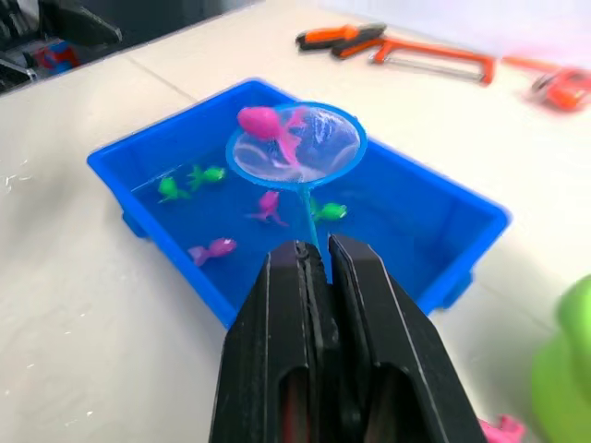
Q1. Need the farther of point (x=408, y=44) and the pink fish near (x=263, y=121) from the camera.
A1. point (x=408, y=44)

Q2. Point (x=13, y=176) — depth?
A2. 412 mm

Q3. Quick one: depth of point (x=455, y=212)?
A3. 267 mm

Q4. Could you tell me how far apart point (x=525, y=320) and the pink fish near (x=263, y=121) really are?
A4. 230 mm

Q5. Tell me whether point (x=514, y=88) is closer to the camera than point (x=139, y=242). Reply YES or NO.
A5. NO

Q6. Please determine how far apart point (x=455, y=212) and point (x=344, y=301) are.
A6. 228 mm

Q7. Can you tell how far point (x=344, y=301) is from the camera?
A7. 67 mm

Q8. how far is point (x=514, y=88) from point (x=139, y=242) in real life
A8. 518 mm

